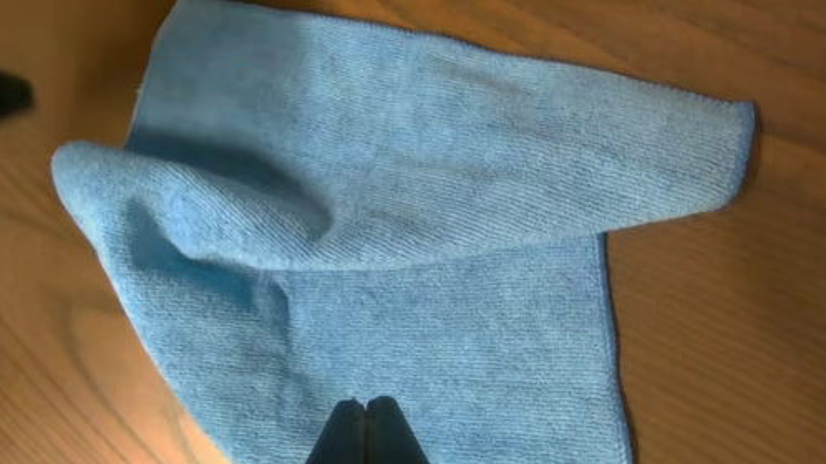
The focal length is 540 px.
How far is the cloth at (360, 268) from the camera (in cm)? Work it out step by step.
Real size ≈ 25.9 cm
Endpoints: (66, 204), (612, 323)
Apparent size = √((612 - 66)² + (323 - 204)²) = 559 px
Depth = focal length × real size / apparent size = 540 × 25.9 / 559 = 25.0 cm
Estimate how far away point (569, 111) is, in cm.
22.5
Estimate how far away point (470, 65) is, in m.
0.243
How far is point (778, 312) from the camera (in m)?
0.201
